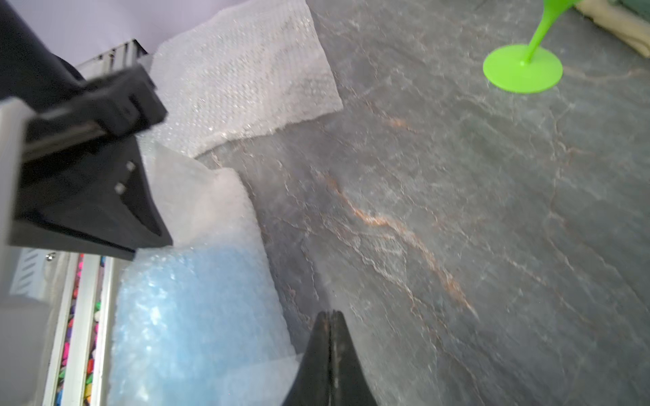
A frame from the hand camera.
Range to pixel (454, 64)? 0.281 meters
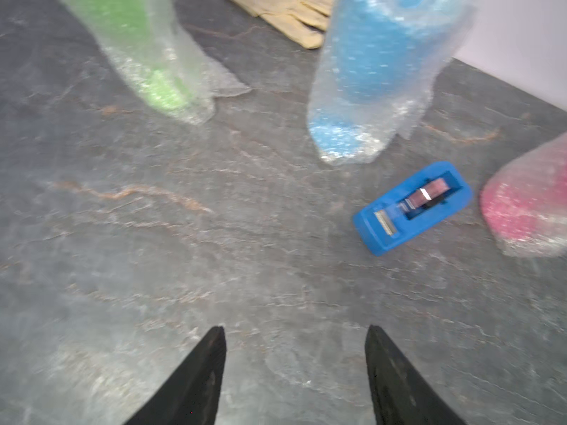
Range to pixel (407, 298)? 0.257 meters
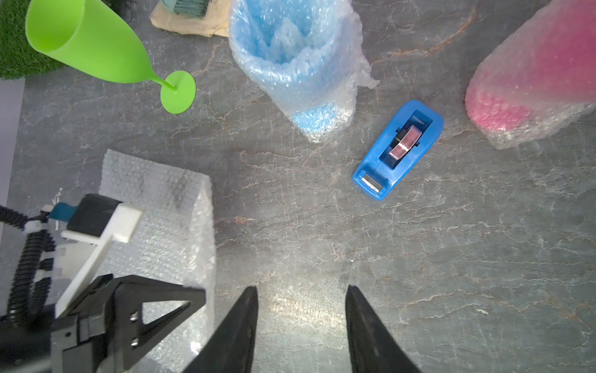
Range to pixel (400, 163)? 0.255 meters
